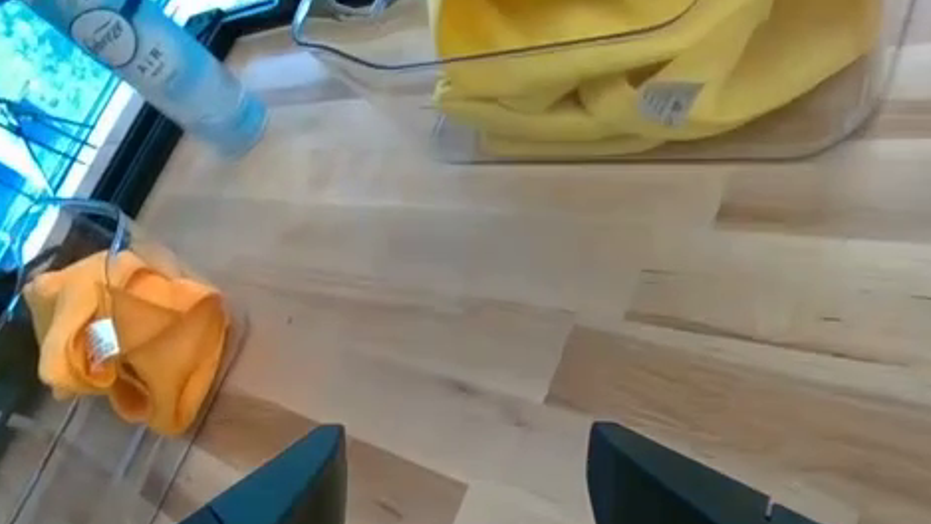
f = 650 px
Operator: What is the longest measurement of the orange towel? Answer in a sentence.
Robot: At full length, the orange towel measures close to 135 mm.
